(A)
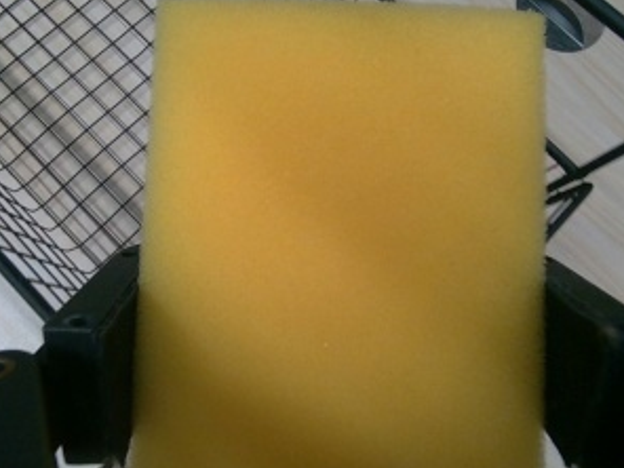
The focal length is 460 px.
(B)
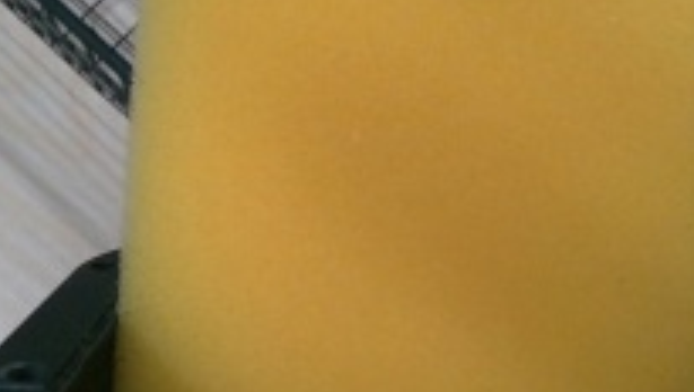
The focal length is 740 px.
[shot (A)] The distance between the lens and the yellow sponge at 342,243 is 0.073m.
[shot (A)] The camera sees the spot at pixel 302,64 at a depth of 0.072m.
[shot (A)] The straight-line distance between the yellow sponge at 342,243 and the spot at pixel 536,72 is 0.041m.
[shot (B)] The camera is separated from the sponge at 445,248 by 0.072m.
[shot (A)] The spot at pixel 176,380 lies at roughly 0.072m from the camera.
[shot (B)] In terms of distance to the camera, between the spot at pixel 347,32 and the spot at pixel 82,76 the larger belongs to the spot at pixel 82,76.
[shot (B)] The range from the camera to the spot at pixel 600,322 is 0.072m.
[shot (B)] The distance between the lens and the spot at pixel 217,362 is 0.072m.
